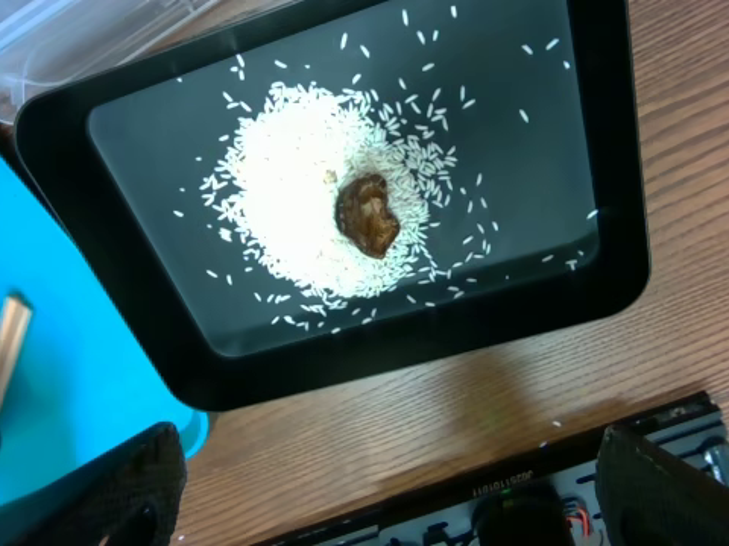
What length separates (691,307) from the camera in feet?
0.981

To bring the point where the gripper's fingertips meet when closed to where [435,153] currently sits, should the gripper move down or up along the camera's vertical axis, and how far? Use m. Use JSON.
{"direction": "up", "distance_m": 0.098}

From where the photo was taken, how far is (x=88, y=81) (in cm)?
25.0

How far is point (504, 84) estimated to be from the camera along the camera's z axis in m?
0.244

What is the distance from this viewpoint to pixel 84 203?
0.267m

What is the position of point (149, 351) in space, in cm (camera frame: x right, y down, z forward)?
(-12.2, 4.5, 28.6)

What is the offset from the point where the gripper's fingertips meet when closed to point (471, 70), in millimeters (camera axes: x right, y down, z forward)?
(49, -136, 147)

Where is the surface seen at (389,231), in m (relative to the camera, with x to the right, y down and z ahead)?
(0.014, -0.023, 0.271)

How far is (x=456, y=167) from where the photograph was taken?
10.41 inches

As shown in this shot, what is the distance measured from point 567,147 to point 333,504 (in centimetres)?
31.3

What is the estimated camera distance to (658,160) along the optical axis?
0.260 metres

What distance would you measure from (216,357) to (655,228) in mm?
282

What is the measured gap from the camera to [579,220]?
27.6 centimetres

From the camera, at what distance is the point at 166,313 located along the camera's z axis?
0.999 feet

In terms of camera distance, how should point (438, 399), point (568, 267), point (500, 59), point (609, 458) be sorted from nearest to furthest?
point (609, 458) → point (500, 59) → point (568, 267) → point (438, 399)

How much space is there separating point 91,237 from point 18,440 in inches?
8.00

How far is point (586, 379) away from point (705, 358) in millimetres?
79

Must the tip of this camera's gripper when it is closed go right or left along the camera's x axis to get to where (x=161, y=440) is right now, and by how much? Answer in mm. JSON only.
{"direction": "left", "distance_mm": 40}

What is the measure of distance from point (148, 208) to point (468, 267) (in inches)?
7.40

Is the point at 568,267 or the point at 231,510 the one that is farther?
the point at 231,510

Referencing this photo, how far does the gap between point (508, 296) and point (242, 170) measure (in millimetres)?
170

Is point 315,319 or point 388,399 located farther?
point 388,399

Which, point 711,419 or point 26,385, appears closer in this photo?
point 711,419

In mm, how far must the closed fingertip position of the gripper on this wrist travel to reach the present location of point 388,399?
253

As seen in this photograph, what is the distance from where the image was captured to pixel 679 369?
321 mm

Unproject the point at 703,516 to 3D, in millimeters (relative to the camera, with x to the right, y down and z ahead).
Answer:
(44, 32, 61)

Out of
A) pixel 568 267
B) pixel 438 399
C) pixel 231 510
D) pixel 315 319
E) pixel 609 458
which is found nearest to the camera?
pixel 609 458
